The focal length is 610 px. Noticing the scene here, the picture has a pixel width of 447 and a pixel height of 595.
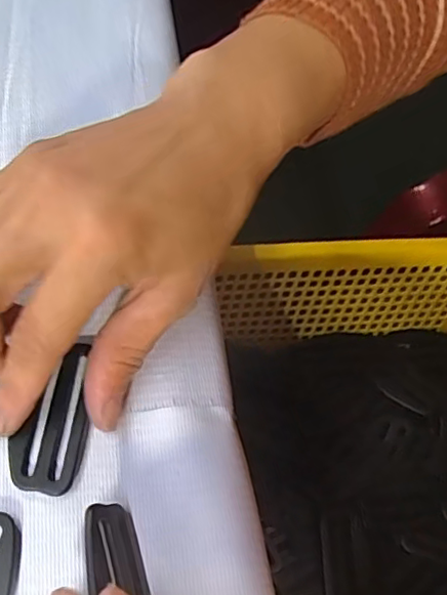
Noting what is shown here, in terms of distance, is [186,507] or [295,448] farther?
[295,448]

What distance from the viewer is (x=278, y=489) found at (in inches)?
14.47

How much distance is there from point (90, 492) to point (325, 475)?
208 mm

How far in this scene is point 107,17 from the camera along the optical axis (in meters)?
0.332

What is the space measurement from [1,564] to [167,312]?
10.3 centimetres

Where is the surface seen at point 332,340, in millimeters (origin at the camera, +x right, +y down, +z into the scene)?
(72, 33, 438)

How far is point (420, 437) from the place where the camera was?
405 millimetres

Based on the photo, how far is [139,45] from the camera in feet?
1.074

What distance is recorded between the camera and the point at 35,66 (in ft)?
1.001

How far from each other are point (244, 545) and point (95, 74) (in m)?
0.233

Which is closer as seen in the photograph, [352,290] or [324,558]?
[324,558]

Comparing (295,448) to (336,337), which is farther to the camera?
(336,337)

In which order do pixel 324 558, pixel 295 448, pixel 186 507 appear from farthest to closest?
pixel 295 448, pixel 324 558, pixel 186 507

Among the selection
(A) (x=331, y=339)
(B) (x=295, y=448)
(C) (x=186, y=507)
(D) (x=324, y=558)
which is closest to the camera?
(C) (x=186, y=507)

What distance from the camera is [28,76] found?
0.984 ft

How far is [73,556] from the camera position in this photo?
19.1 cm

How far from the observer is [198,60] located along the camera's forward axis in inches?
9.36

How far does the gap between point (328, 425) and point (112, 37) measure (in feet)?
0.851

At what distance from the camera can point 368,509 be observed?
37.2 cm

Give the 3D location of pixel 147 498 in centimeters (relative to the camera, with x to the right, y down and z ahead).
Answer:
(-2.7, 7.2, 20.7)

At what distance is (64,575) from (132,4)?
0.288 m

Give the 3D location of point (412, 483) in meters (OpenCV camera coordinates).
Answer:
(0.113, 0.117, 0.386)

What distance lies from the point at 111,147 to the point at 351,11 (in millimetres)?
114
